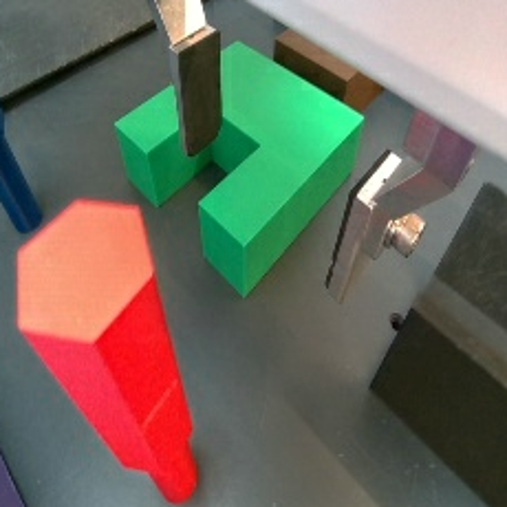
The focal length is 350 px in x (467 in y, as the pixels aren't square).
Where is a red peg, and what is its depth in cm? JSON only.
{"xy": [89, 303], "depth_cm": 5.1}
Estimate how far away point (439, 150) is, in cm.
8.5
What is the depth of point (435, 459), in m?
0.136
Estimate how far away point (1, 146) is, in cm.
16.4
